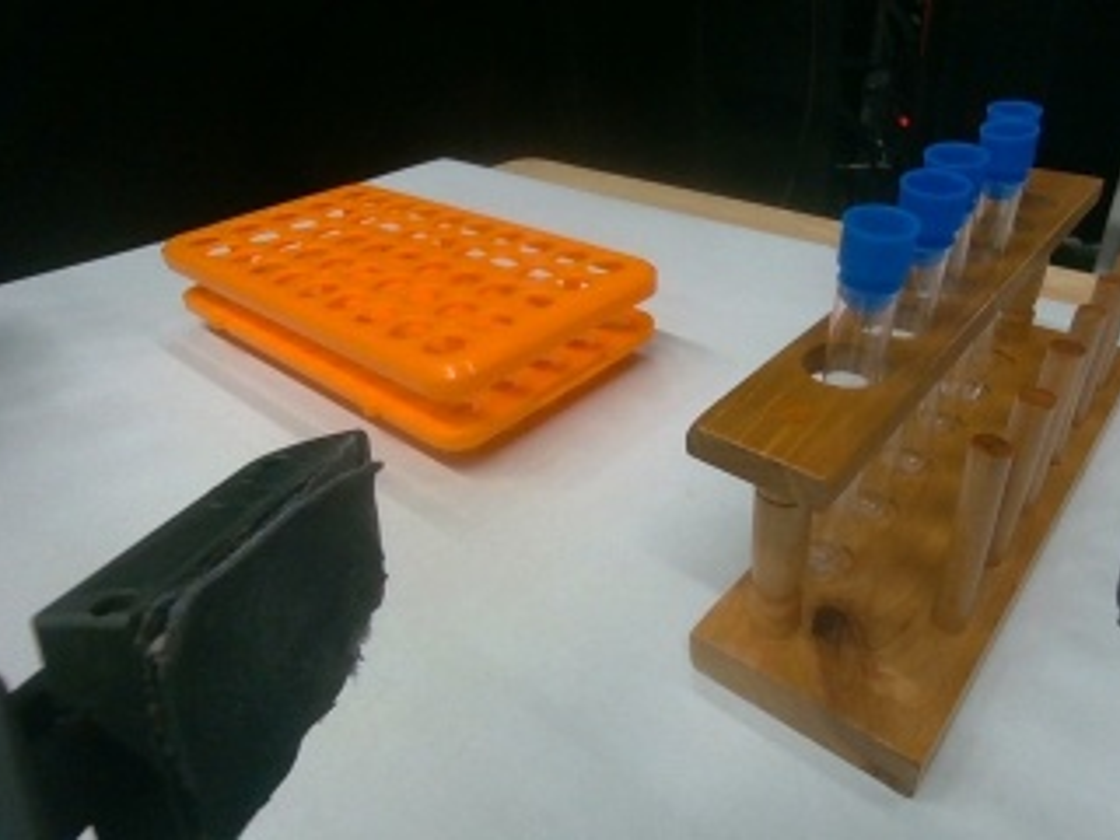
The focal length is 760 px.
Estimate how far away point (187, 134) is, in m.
0.962
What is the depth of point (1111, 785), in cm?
18.3
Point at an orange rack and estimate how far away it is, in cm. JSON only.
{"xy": [439, 309], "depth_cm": 31.4}
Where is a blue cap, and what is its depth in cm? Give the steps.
Location: (880, 229)
Edge pixels: (842, 243), (911, 257)
Span in the image = sqrt((911 - 842)^2 + (257 - 243)^2) = 70 px
Actual span: about 1.4 cm
Depth = focal length * actual span / span in the image = 760 * 1.4 / 70 = 15.2 cm
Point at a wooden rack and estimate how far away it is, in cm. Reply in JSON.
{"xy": [848, 649], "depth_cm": 20.3}
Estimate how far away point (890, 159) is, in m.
1.923
